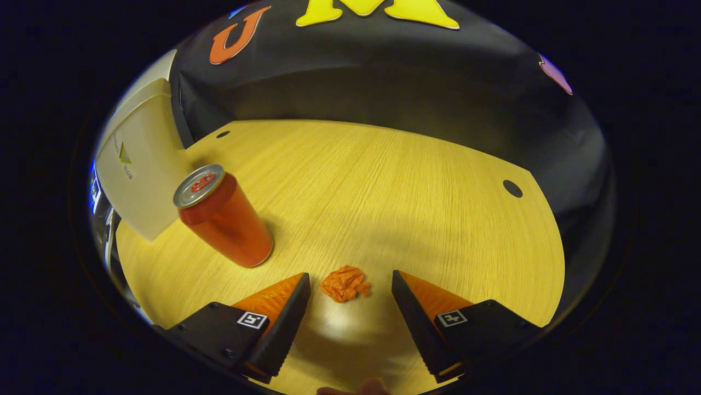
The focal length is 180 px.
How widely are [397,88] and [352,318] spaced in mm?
428

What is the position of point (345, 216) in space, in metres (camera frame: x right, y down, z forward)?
(-0.007, 0.018, 0.204)

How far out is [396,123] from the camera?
1.215 feet

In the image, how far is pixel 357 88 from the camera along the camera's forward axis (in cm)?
30.8

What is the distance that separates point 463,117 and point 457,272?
13.85 inches

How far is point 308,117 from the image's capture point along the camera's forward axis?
42.8cm

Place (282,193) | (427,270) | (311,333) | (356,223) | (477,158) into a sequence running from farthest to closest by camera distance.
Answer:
(477,158) > (282,193) > (356,223) > (427,270) > (311,333)

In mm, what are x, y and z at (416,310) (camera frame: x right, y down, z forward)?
(40, 74, 83)

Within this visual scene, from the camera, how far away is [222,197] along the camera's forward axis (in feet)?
0.326

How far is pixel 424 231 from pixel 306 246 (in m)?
0.135

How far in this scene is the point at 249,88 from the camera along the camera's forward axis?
342 mm

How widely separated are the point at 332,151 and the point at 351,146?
0.040 meters

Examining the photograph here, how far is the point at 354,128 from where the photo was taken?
384 mm

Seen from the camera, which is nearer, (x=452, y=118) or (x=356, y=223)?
(x=356, y=223)

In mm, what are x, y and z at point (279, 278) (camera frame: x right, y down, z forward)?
(-71, 85, 149)

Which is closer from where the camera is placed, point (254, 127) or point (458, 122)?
point (458, 122)

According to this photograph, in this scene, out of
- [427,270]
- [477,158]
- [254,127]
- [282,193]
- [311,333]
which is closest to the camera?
[311,333]

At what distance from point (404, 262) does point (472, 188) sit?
0.640 feet

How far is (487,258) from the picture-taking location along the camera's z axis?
0.515 feet

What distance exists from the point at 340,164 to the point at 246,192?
157 millimetres

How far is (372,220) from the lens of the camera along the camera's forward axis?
7.88 inches

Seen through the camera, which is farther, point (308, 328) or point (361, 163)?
point (361, 163)

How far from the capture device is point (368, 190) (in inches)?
9.30
